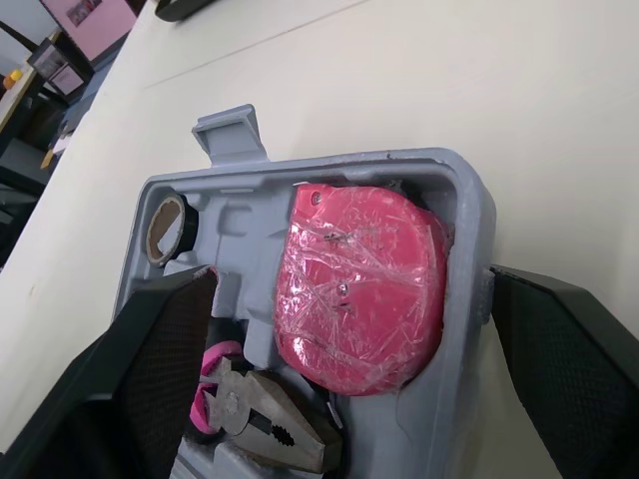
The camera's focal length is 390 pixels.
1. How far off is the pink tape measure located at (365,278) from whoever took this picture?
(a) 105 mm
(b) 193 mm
a
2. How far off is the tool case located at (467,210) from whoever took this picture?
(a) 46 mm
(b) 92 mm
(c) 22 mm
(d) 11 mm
b
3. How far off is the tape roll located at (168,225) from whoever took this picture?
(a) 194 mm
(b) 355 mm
a
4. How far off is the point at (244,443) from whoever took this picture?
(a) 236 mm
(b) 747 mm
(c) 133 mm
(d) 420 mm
c
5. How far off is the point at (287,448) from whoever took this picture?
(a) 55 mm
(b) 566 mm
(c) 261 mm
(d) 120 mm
d
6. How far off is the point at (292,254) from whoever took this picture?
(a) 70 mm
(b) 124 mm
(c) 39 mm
b
